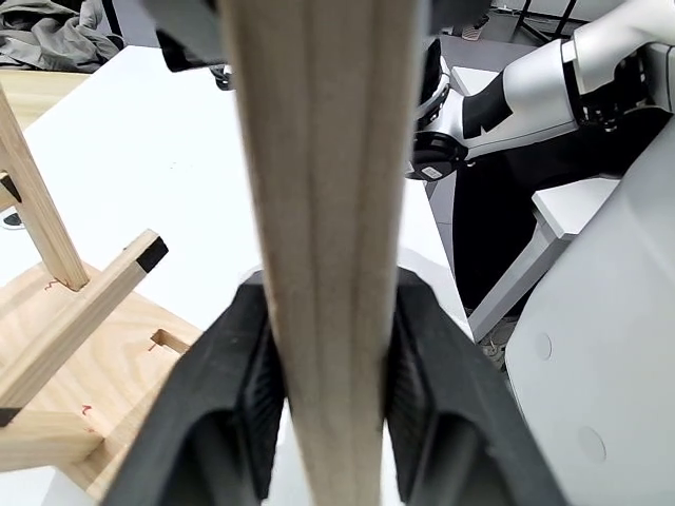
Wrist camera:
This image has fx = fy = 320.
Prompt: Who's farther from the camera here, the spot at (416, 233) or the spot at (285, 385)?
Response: The spot at (416, 233)

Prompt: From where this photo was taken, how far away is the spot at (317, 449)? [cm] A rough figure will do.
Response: 8 centimetres

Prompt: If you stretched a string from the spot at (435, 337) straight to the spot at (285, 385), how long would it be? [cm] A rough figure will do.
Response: 3 centimetres

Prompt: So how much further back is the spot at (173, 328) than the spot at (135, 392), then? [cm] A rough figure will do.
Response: 4 centimetres

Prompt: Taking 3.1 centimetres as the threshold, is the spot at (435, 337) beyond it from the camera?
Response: Yes

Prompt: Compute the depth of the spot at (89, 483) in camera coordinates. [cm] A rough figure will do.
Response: 22 centimetres

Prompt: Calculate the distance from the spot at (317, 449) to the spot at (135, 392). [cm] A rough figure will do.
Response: 24 centimetres

